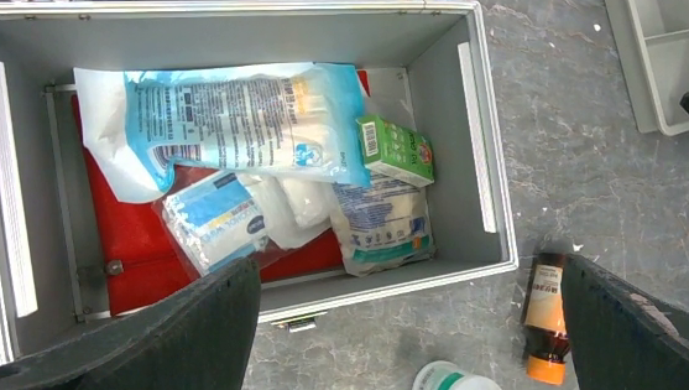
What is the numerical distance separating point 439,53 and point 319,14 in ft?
0.321

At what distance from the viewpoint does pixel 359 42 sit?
0.344 meters

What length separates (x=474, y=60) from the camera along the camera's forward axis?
308 mm

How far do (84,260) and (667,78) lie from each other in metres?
0.511

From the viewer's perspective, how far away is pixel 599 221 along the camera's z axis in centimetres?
45.0

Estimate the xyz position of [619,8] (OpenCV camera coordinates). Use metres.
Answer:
(0.246, -0.169, 0.452)

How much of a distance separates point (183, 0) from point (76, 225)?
166 mm

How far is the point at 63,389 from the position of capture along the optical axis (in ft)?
0.231

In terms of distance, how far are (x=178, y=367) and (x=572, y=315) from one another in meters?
0.092

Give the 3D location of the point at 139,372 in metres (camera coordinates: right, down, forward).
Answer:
(-0.031, 0.027, 0.087)

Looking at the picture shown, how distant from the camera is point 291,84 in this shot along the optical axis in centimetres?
35.9

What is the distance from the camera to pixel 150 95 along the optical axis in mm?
340

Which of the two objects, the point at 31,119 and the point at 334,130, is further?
the point at 334,130

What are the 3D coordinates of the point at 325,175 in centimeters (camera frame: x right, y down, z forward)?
(-1.0, -1.2, 34.1)

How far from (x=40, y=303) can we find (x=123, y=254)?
0.263ft

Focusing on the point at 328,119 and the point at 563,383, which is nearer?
the point at 328,119

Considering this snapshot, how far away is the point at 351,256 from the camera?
0.355 meters

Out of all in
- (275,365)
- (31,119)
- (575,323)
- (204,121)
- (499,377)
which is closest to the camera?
(575,323)

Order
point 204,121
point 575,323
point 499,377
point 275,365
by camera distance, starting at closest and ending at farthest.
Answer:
1. point 575,323
2. point 204,121
3. point 275,365
4. point 499,377

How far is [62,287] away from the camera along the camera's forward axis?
323 millimetres

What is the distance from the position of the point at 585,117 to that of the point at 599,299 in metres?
0.391

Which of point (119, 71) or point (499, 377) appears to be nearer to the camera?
point (119, 71)

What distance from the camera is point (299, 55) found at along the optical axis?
35.3 cm
